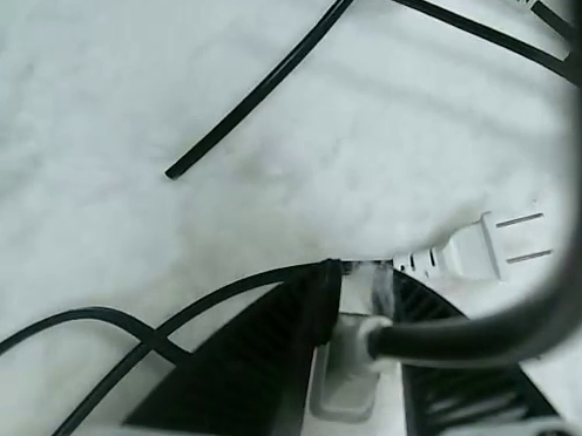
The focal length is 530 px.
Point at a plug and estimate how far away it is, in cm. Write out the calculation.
Position in the image: (495, 245)
Edge pixels: (472, 223), (472, 279)
Span in the image = 279 - 223 = 56 px
Physical span ≈ 1.9 cm
Depth = focal length · physical span / span in the image = 530 · 1.9 / 56 = 18.0 cm
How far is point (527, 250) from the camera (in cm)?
19.3
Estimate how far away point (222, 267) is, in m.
0.19
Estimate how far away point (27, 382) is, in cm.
17.4
